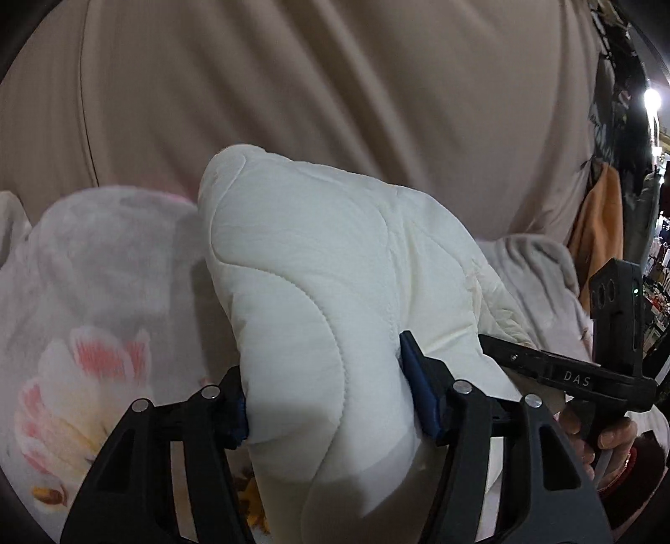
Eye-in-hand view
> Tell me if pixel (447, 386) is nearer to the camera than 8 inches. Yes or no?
yes
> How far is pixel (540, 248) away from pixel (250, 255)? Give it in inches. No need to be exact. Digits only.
26
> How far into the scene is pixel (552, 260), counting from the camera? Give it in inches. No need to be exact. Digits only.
19
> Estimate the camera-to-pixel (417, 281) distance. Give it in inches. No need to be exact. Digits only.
6
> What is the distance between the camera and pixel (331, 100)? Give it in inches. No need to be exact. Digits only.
11
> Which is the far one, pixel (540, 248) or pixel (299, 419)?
pixel (540, 248)
